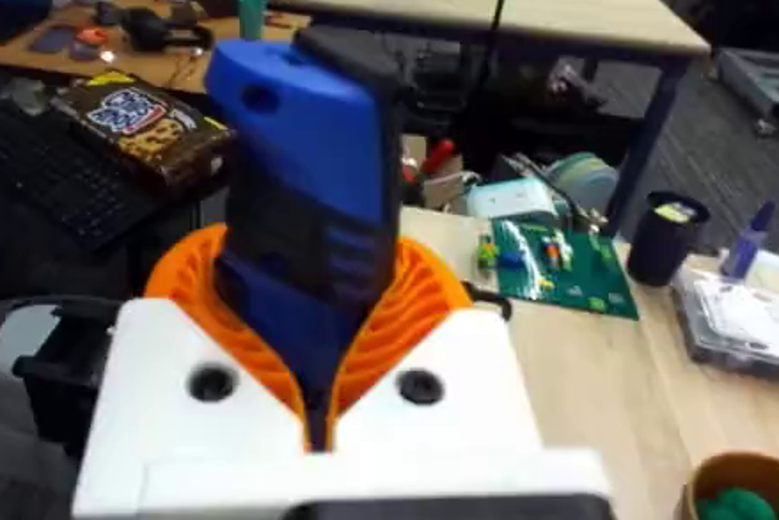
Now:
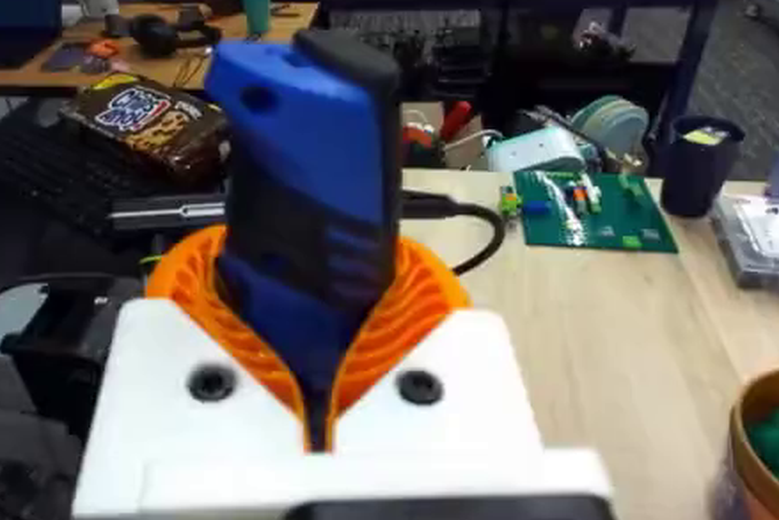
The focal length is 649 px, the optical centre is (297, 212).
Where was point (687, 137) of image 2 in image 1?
[658, 211]
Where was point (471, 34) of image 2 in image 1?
[450, 61]
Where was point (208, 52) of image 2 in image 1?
[199, 53]
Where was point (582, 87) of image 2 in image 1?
[552, 131]
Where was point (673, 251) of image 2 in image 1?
[635, 317]
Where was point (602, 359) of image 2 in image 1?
[563, 418]
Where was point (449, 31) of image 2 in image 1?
[429, 54]
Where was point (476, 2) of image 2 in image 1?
[461, 35]
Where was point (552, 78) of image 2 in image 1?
[525, 119]
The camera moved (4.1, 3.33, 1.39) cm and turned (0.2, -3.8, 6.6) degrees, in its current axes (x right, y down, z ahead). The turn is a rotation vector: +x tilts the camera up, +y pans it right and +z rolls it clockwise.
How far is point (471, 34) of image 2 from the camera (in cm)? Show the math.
Match in image 1: (450, 61)
Lens distortion: small
Without the rotation = (450, 61) rotated by (-0.2, 3.8, -6.6) degrees = (477, 41)
Shift in y = 41 - 34 = 7 px, too small to triangulate
Depth by eye ≈ 315.8 cm
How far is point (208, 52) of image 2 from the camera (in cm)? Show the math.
Match in image 1: (199, 53)
Lens distortion: small
Without the rotation = (199, 53) rotated by (-0.2, 3.8, -6.6) degrees = (225, 66)
Shift in x = 225 - 208 = 17 px
Pixels from centre = 225 - 297 = -72 px
Depth = (focal length × move right - pixels from centre × move ahead) / shift = (649 × 4.1 - (-72) × 1.39) / 17 = (2660.9 - (-100.08)) / 17 = 2760.98 / 17 = 162.4 cm
